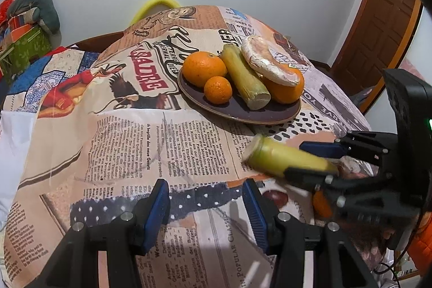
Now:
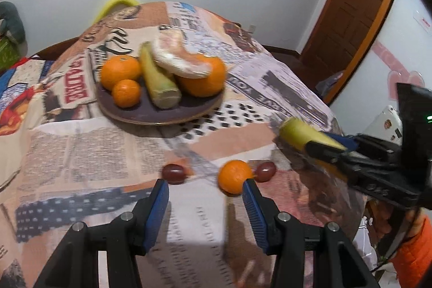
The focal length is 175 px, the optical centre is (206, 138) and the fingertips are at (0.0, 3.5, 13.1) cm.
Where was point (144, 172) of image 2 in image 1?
[243, 168]
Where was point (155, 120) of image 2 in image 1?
[253, 119]
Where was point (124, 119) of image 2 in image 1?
[225, 114]
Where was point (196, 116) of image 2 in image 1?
[285, 120]
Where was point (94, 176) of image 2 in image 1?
[195, 170]
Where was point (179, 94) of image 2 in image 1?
[270, 97]
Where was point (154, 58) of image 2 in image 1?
[248, 60]
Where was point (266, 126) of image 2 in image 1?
[332, 134]
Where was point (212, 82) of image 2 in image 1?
[297, 91]
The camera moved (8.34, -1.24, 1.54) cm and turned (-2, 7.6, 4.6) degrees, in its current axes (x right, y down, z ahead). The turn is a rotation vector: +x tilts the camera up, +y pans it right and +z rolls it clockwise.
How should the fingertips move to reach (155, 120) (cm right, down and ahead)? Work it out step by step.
Same point in image 1: (253, 119)
Lens distortion: small
Without the rotation = (253, 119) rotated by (2, -7.6, -4.6) degrees = (227, 111)
Shift in x = 227 - 155 = 72 px
Pixels from centre = 227 - 206 = 21 px
Depth = (focal length * move right - pixels from centre * move ahead) / shift = (175 * 8.34 - 21 * 1.54) / 72 = (1459.5 - 32.34) / 72 = 1427.16 / 72 = 19.8 cm
Right of the camera ~ -6.1 cm
Down from the camera ~ -2.2 cm
From the fingertips = (right, down, depth) - fingertips = (-6.1, -2.2, 19.8) - (0.0, 3.5, 13.1) = (-6.1, -5.7, 6.7) cm
Between the fingers? no
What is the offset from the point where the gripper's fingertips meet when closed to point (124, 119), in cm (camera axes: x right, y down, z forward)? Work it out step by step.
Same point in image 1: (225, 114)
Lens distortion: too large to triangulate
Depth by eye ~ 17.8 cm
Right of the camera ~ -9.1 cm
Down from the camera ~ -2.2 cm
From the fingertips = (right, down, depth) - fingertips = (-9.1, -2.2, 17.8) - (0.0, 3.5, 13.1) = (-9.1, -5.7, 4.7) cm
Between the fingers? no
